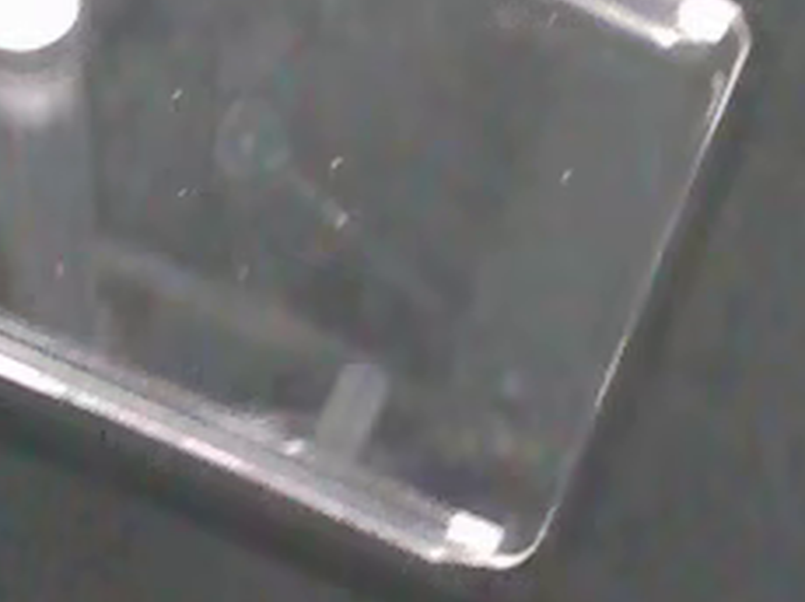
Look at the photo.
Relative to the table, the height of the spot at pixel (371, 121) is 0.000 m.
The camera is 0.289 m above the table.
